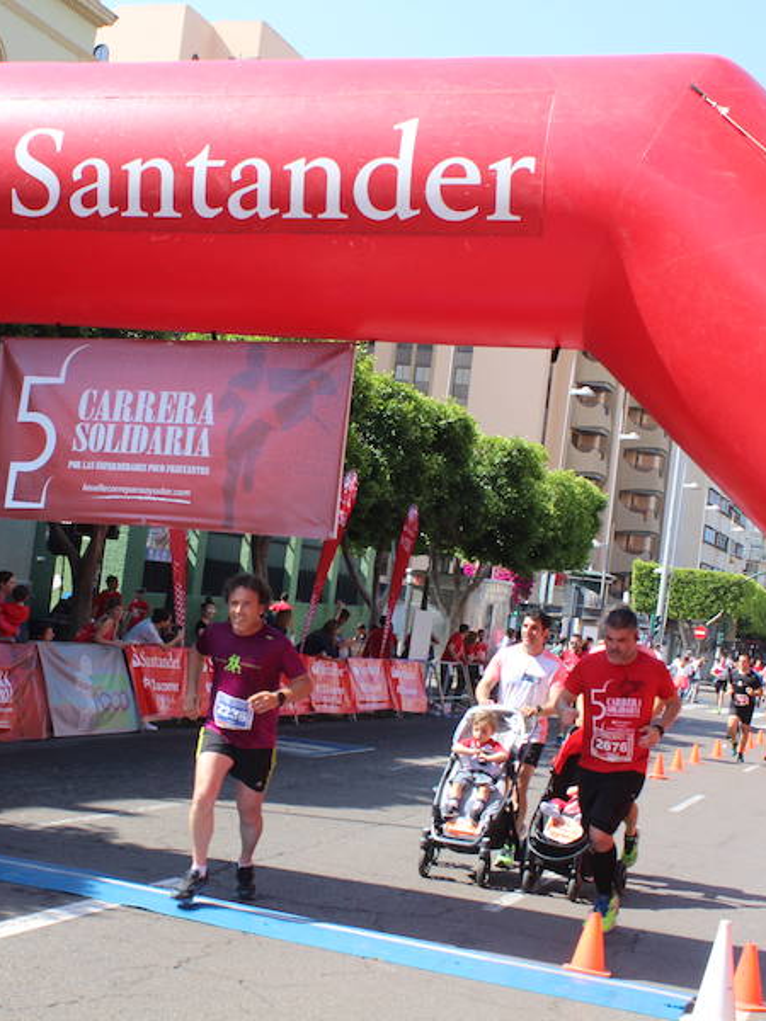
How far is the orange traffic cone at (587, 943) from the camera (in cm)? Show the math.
Endpoints: (590, 912), (590, 976)
Real size ≈ 31.1 cm
Size in the image = 976 − 912 = 64 px
Focal length ≈ 1470 px
Distance from the camera = focal length × real size ÷ size in the image = 1470 × 31.1 ÷ 64 = 714.3 cm
